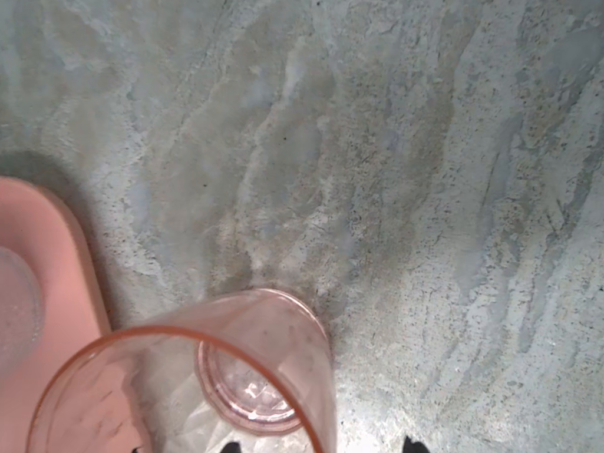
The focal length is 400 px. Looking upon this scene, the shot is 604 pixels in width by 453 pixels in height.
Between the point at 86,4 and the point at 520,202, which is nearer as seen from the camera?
the point at 520,202

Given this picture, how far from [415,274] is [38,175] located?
0.167 m

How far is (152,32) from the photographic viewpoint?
0.546 feet

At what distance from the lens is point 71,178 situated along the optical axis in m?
0.176

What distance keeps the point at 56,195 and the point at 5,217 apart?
27mm

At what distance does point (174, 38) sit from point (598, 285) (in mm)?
188

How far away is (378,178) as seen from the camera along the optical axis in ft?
0.510

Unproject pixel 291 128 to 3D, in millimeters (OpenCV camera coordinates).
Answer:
(-4, -36, 160)

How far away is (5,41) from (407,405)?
0.223 metres

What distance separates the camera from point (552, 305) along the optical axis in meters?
0.148

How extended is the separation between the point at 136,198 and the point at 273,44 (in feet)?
0.271

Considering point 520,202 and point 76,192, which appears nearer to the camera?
point 520,202

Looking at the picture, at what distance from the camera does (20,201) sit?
17.2 centimetres

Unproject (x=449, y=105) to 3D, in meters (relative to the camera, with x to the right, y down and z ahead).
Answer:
(0.056, -0.043, 0.150)

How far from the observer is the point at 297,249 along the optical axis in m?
0.162

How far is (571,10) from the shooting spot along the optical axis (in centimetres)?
14.2

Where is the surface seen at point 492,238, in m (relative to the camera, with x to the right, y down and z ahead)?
(0.073, 0.004, 0.150)

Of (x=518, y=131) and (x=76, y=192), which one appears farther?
(x=76, y=192)

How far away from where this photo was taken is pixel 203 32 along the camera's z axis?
16.3cm

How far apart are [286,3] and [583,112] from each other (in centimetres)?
11.7

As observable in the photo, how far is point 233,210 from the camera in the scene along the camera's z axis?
0.543 feet
